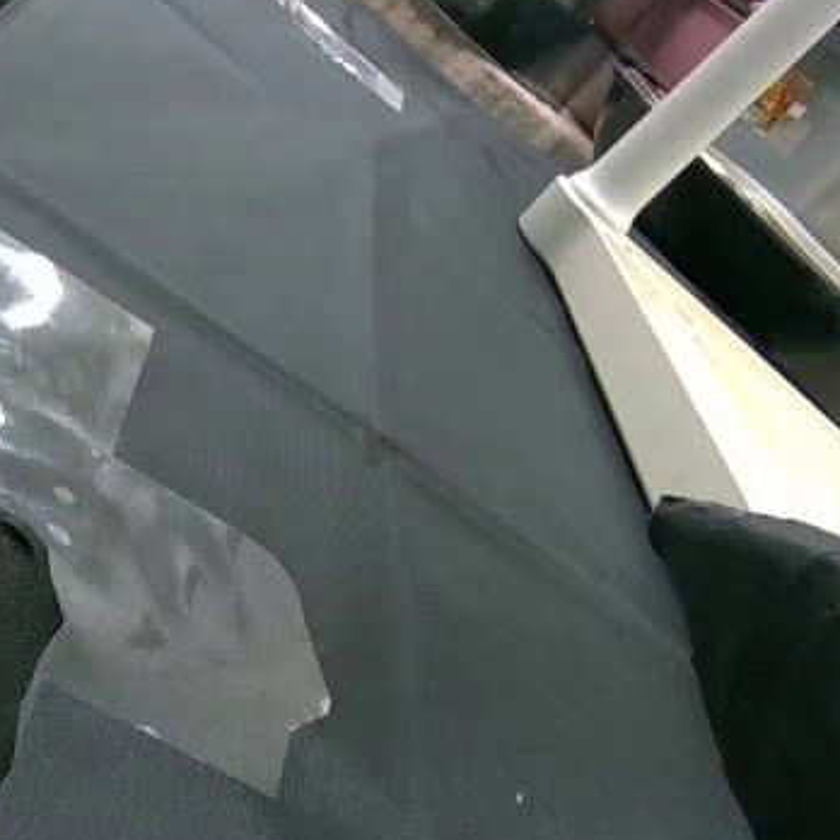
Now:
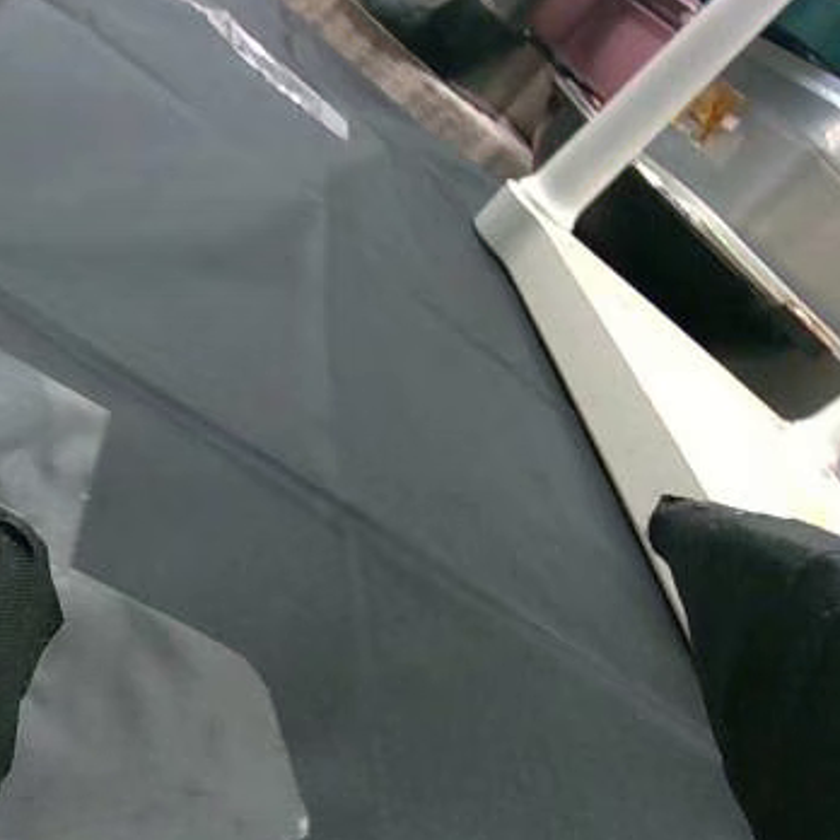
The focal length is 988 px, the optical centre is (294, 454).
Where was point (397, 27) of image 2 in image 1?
[459, 16]
